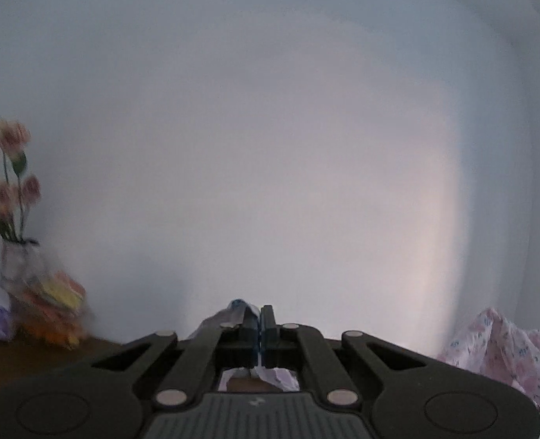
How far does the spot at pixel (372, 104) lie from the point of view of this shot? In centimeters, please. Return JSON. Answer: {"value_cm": 84.1}
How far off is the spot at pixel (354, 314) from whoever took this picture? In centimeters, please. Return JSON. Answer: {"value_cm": 80.0}
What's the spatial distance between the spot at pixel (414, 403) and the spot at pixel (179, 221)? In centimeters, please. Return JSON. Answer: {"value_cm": 74.9}
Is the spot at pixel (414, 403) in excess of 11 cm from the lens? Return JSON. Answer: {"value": false}
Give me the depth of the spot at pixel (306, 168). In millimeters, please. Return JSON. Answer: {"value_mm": 800}
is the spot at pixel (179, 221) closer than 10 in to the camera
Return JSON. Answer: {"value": false}
